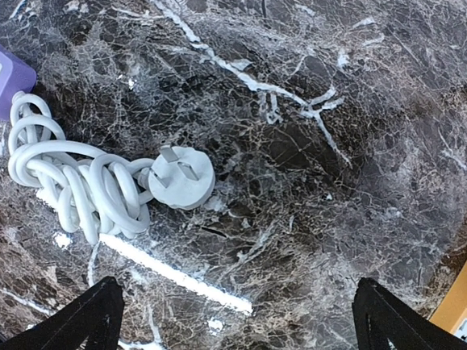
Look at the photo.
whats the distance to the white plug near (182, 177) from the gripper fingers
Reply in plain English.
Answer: From the end effector fingertips to the white plug near (182, 177) it is 67 mm.
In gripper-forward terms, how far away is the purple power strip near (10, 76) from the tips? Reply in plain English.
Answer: Looking down the gripper's axis, the fingertips are behind the purple power strip near (10, 76) by 98 mm.
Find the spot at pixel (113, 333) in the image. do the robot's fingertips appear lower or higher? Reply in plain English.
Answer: The robot's fingertips are higher in the image.
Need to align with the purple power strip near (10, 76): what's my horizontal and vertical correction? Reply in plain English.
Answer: To point right at the purple power strip near (10, 76), I need to shift 169 mm left and 76 mm up.
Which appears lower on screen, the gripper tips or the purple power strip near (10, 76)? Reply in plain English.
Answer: The gripper tips are lower in the picture.
